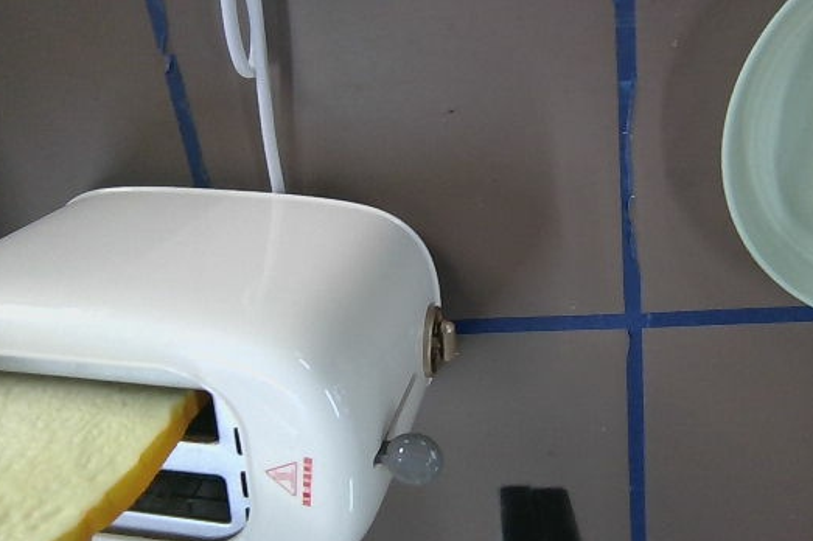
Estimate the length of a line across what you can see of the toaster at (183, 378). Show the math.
Real span: about 18.5 cm
Opposite edges: (3, 370), (425, 389)
Span in pixels = sqrt((425 - 3)^2 + (389 - 370)^2) = 422 px
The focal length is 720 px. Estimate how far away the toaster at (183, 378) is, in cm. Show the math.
Distance = focal length * real span / span in pixels = 720 * 18.5 / 422 = 31.6 cm
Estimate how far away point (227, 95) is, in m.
0.40
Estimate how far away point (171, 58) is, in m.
0.40
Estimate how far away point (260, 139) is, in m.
0.41
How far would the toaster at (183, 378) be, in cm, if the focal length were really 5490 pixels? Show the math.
Distance = focal length * real span / span in pixels = 5490 * 18.5 / 422 = 240.7 cm
